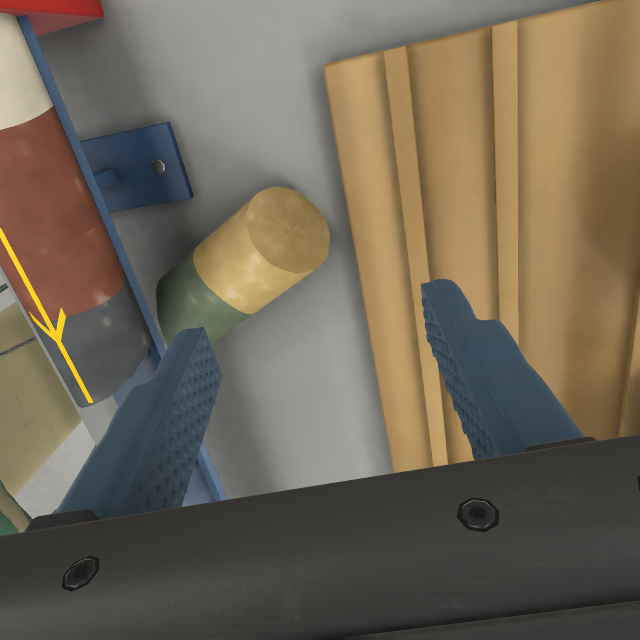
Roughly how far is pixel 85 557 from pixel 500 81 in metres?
0.219

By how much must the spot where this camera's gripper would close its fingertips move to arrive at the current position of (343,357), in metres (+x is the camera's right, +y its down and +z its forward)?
(0.016, 0.020, 0.150)

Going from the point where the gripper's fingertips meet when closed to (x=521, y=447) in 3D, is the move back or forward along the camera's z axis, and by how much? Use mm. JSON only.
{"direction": "back", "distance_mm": 73}

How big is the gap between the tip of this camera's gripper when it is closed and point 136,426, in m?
0.063

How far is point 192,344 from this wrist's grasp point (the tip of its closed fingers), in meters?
0.039

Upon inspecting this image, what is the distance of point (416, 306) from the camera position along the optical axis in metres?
0.260

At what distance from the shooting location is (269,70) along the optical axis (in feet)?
0.747

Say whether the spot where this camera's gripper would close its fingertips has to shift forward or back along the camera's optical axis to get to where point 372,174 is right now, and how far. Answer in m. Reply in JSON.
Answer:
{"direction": "forward", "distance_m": 0.081}

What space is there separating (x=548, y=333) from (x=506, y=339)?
0.567ft

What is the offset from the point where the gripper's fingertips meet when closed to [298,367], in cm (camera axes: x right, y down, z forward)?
(-1.3, 2.7, 16.0)

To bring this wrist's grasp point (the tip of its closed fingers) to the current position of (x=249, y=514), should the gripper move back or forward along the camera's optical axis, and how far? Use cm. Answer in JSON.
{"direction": "back", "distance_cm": 8.9}

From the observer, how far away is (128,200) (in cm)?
26.9

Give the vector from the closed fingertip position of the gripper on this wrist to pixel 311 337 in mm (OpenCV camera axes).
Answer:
(-4, 7, 147)

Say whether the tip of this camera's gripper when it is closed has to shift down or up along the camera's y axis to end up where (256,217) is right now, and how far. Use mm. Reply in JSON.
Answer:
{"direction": "up", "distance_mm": 54}

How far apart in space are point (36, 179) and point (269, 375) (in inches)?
7.03

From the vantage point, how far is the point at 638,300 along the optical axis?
238mm

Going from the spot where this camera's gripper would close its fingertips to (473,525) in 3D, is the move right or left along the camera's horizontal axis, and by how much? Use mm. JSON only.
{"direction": "right", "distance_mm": 19}

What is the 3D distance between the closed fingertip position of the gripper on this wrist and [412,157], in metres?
0.115

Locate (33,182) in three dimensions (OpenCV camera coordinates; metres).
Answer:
(-0.115, -0.055, 0.191)

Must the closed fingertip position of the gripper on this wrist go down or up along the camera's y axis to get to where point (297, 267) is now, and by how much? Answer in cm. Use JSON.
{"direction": "up", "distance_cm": 3.0}
